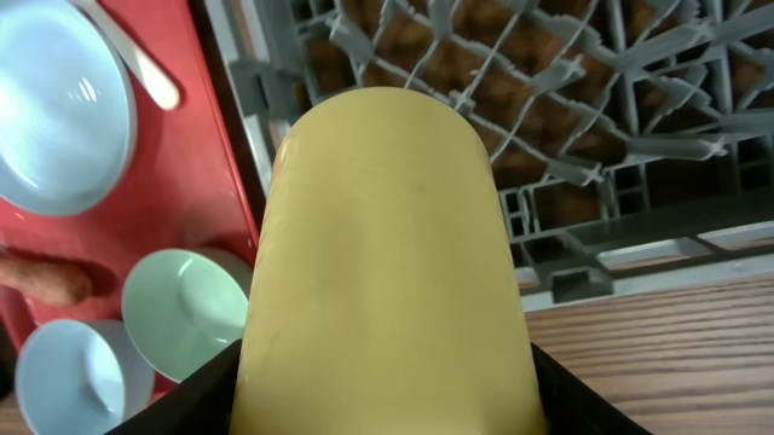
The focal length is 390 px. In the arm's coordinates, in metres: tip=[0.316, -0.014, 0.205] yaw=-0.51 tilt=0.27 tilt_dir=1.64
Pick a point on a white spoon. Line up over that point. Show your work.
White spoon: at (160, 86)
Where the gripper would land: (425, 207)
Gap right in the picture: about -0.214 m
Gap up in the picture: about 0.091 m
Picture right, in the arm's axes = (cos(yaw), sin(yaw)) = (cos(-0.51), sin(-0.51)) = (0.873, -0.488)
Picture up, in the arm's axes = (-sin(yaw), cos(yaw)) = (0.488, 0.873)
Move = gap right * picture right + gap up * picture up = -0.214 * (0.873, -0.488) + 0.091 * (0.488, 0.873) = (-0.142, 0.184) m
Goal = tip + move = (0.316, -0.014) + (-0.142, 0.184) = (0.174, 0.170) m
Length of the move = sqrt((-0.142)^2 + 0.184^2) = 0.232 m
Lined up before the move (within 0.02 m)? 0.232 >= 0.02, so no
